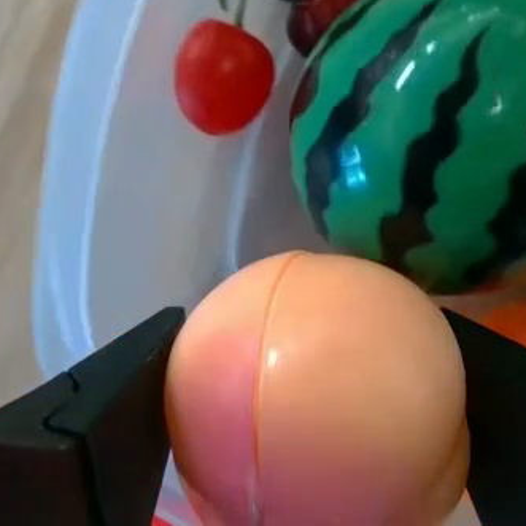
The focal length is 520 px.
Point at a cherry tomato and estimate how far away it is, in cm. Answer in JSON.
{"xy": [223, 62], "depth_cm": 12.3}
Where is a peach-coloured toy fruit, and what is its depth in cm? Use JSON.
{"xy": [315, 385], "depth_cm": 7.4}
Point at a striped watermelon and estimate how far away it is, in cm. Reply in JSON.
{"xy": [471, 104], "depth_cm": 8.2}
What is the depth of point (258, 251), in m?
0.144
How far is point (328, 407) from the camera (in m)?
0.073
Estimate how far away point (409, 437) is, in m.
0.074
